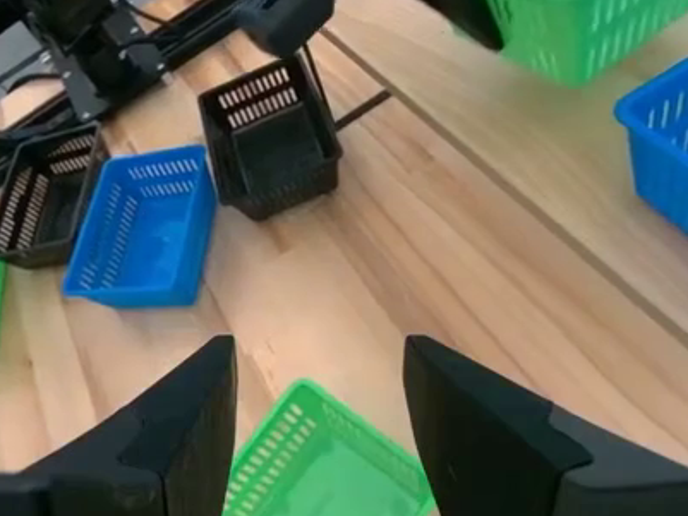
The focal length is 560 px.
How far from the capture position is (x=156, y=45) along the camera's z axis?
687mm

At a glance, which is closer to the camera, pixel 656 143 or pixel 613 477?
pixel 613 477

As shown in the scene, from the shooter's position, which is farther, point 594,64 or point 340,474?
point 340,474

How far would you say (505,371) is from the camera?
1.313ft

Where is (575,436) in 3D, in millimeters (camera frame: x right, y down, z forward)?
(27, 21, 70)

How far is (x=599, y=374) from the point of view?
0.386 meters

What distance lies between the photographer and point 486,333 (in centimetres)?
41.7

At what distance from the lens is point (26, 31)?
834mm

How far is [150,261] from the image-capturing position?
527 millimetres

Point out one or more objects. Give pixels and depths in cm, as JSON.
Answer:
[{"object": "loose green basket", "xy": [323, 480], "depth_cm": 38.7}]

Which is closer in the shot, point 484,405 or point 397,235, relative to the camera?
point 484,405

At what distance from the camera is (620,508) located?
5.4 cm

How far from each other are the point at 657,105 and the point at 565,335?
192 millimetres

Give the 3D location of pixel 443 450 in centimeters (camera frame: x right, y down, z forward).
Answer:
(1.5, 3.1, 9.1)

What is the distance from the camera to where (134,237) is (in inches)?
21.55

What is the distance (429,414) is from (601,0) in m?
0.214

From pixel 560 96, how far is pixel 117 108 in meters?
0.529

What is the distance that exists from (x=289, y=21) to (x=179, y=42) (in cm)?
52.8
